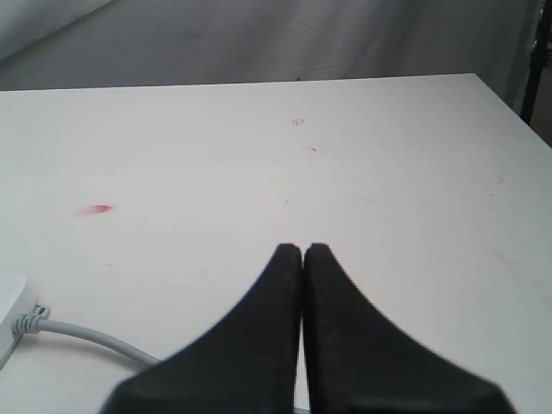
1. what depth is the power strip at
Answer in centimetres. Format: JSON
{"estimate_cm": 30.1}
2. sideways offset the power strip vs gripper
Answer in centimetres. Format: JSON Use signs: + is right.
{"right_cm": -18.2}
